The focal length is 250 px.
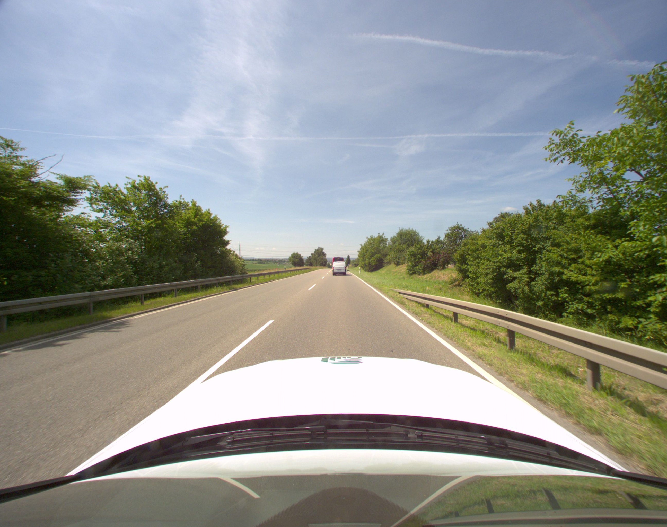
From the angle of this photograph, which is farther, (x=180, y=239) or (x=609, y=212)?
(x=180, y=239)

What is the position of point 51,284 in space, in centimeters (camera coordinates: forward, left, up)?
(880, 1012, -80)

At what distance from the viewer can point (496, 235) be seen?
1037cm

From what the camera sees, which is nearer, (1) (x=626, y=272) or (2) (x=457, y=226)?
(1) (x=626, y=272)

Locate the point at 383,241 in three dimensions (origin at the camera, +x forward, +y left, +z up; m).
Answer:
(53.18, -9.69, 4.37)

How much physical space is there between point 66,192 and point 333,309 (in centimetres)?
1045

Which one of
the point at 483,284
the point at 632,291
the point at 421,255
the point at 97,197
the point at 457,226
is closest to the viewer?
the point at 632,291

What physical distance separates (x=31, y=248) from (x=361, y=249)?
4586 centimetres

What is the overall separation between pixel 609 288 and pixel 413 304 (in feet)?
16.2

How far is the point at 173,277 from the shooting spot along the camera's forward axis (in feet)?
46.2

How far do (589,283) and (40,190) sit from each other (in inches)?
693

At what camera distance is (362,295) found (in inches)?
463

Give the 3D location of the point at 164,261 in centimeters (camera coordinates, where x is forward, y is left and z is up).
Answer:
(1413, 986, 3)

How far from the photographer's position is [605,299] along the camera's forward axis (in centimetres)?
673

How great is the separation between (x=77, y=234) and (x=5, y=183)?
11.0 ft

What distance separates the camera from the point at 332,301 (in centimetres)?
1015

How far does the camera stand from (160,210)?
14644 millimetres

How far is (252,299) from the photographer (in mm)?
10895

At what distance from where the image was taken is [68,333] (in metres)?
5.75

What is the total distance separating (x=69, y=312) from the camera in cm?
912

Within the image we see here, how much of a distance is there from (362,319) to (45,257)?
11598 mm

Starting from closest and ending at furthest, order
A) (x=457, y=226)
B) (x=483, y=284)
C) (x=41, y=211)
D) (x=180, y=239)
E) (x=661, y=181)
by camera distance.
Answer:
(x=661, y=181) → (x=41, y=211) → (x=483, y=284) → (x=180, y=239) → (x=457, y=226)
